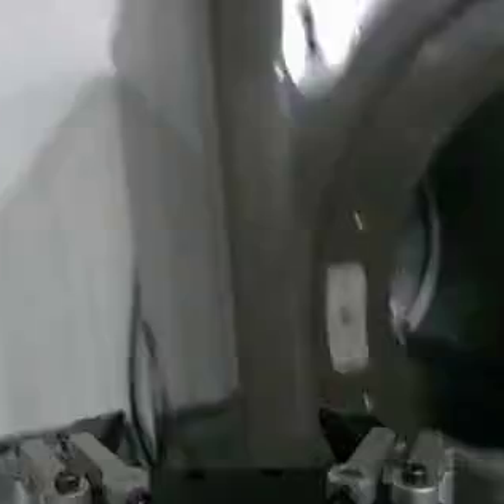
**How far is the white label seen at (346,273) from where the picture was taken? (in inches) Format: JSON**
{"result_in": 16.8}

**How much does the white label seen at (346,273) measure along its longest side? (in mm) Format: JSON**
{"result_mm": 92}

